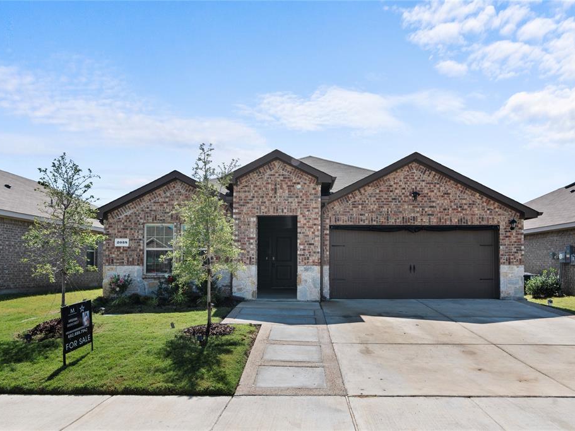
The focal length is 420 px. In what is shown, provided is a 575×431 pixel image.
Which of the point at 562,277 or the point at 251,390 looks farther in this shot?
the point at 562,277

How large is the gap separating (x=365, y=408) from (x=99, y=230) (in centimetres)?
1949

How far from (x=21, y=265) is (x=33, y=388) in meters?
12.4

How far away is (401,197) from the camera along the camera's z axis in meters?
14.1

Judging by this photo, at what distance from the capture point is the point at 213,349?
302 inches

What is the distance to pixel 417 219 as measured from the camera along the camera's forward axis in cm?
1401

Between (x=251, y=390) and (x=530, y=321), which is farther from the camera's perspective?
(x=530, y=321)

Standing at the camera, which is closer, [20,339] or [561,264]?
[20,339]

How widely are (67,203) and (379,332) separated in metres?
7.71

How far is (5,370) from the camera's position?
702cm

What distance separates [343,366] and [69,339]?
4738 mm

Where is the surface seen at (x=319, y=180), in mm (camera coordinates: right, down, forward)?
(1048, -1143, 13519)

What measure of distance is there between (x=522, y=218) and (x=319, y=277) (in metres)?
7.25

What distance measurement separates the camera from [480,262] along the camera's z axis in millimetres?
14137

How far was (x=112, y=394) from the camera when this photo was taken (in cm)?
618

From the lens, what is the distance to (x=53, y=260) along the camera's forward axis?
1737 centimetres

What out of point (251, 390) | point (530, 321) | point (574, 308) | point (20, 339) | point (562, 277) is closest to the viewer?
point (251, 390)

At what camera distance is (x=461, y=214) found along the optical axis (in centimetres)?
1400

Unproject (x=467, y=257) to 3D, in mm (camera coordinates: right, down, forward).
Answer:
(6136, 1442, 14124)

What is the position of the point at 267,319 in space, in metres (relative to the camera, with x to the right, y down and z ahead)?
(-0.50, 2.61, 10.48)

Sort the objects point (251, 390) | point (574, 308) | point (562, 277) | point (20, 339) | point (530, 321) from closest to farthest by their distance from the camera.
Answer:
1. point (251, 390)
2. point (20, 339)
3. point (530, 321)
4. point (574, 308)
5. point (562, 277)

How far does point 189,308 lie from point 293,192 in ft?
15.8

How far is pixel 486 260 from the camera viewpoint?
14.1 m
